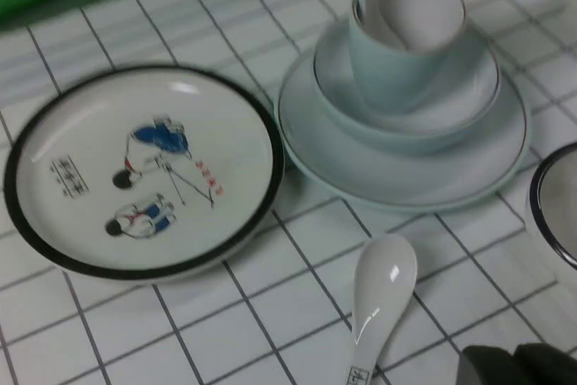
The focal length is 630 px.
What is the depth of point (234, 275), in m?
0.41
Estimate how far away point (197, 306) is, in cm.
39.5
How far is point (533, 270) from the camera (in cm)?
40.5
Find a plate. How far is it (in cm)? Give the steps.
Location: (145, 170)
Endpoints: (5, 173), (282, 173)
Apparent span = 282 - 5 = 277 px
Actual span ≈ 18.9 cm
Distance = focal length * actual span / apparent span = 630 * 18.9 / 277 = 43.0 cm
